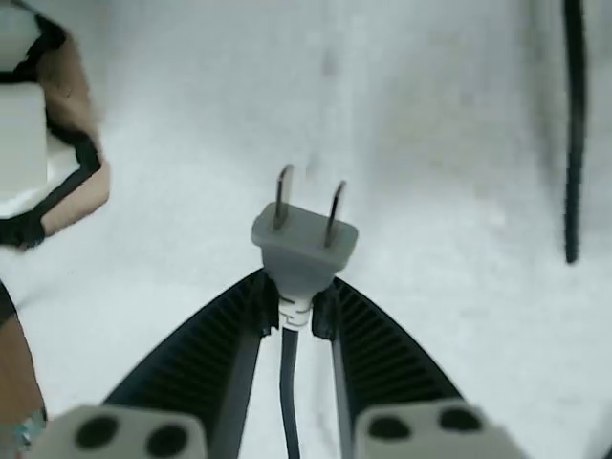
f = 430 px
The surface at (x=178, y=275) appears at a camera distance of 20 centimeters.
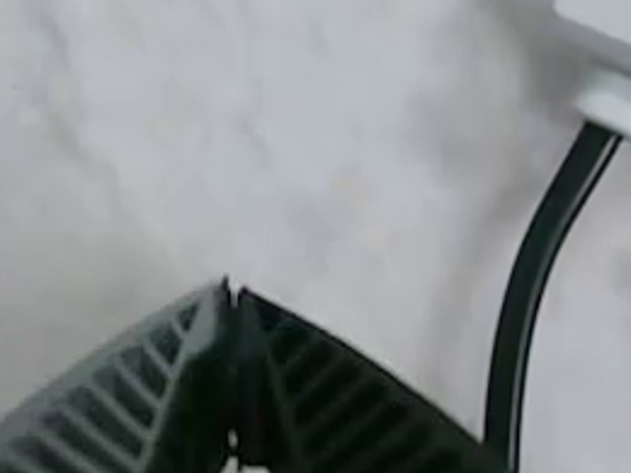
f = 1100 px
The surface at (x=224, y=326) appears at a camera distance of 12 centimeters.
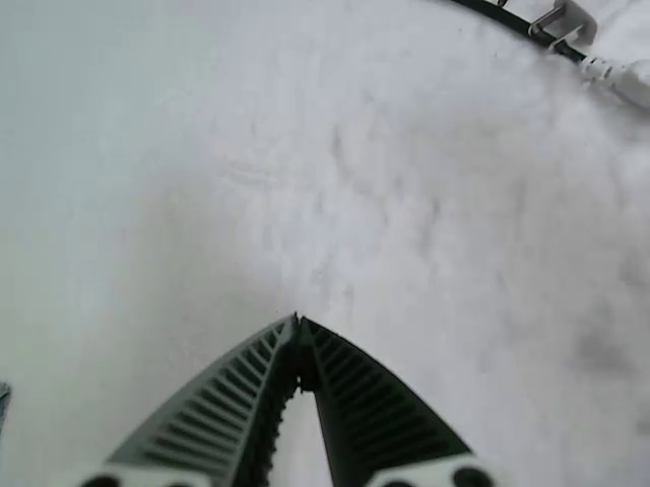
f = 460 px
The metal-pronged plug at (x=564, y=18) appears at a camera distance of 17 centimeters.
